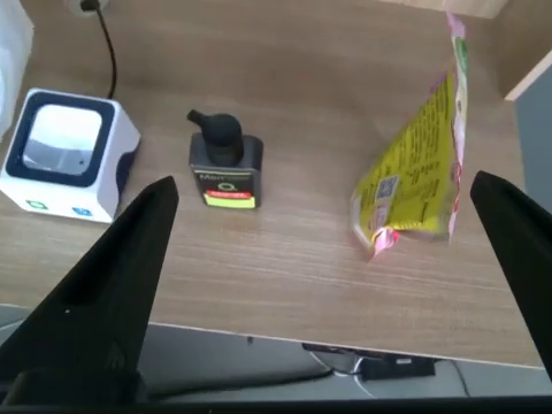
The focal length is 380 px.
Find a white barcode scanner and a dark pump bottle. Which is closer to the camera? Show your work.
White barcode scanner: pixel (76, 139), depth ≈ 37.0 cm
Dark pump bottle: pixel (227, 151), depth ≈ 30.7 cm
Depths: 30.7 < 37.0
Closer to the camera: dark pump bottle
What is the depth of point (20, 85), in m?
0.43
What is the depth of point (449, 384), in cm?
108.1
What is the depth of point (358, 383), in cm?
100.9
